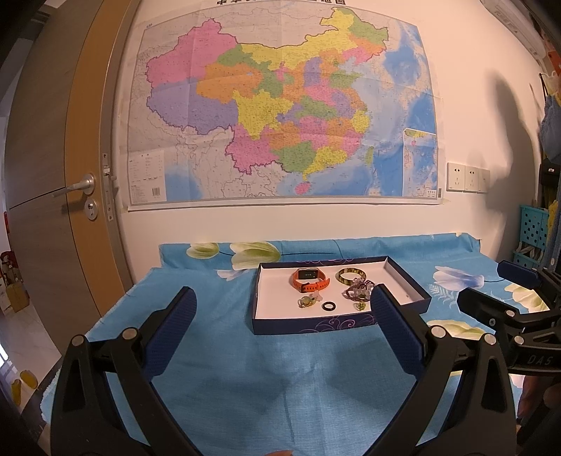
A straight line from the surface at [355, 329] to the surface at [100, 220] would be 23 inches long.
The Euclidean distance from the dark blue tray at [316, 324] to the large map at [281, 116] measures 17 inches.
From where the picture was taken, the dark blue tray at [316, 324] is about 11 inches away.
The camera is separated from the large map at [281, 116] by 18 inches.
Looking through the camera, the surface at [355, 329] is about 11 inches away.
